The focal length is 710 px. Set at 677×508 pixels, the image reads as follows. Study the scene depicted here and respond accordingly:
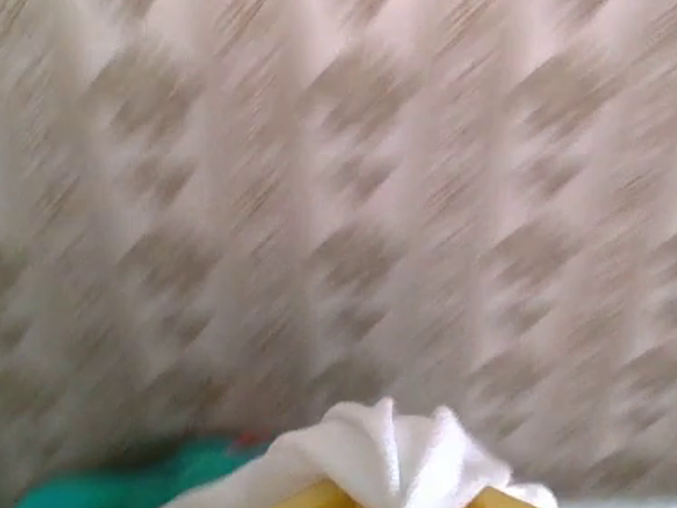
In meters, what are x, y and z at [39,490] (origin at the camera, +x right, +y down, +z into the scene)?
(-0.249, 0.197, 0.605)

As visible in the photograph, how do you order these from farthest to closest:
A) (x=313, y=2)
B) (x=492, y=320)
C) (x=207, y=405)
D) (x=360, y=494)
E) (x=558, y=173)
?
(x=207, y=405)
(x=492, y=320)
(x=558, y=173)
(x=313, y=2)
(x=360, y=494)

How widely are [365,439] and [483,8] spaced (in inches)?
16.15

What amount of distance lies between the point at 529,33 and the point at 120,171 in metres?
0.293

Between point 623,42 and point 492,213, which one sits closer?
point 623,42

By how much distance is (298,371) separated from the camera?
2.021 ft

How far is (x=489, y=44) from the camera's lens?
18.01 inches

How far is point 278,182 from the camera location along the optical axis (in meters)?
0.511

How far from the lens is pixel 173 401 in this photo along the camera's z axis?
630mm

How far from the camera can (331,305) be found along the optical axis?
57.7 cm

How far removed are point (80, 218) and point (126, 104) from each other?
9.9 cm

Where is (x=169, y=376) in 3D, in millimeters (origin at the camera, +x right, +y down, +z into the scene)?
(-143, 104, 613)

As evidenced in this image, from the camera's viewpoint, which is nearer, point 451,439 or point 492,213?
point 451,439

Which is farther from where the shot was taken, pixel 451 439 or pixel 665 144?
pixel 665 144

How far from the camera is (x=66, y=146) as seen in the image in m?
0.488

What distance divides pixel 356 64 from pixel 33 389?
39.0 centimetres

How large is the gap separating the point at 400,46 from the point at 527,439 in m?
0.415

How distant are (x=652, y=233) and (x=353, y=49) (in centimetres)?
28.4

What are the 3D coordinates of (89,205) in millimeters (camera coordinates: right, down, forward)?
(-177, -34, 515)

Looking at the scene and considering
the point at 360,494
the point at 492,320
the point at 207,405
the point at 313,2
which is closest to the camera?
the point at 360,494

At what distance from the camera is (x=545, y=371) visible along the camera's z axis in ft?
2.068

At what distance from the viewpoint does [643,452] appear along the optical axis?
70.2cm

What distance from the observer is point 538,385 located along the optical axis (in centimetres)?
64.1
